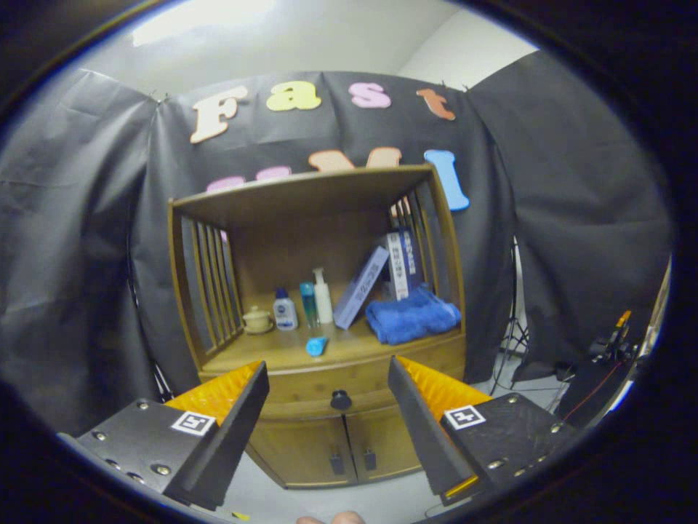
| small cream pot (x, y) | (257,319) |
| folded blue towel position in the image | (411,317) |
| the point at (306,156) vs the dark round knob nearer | dark round knob |
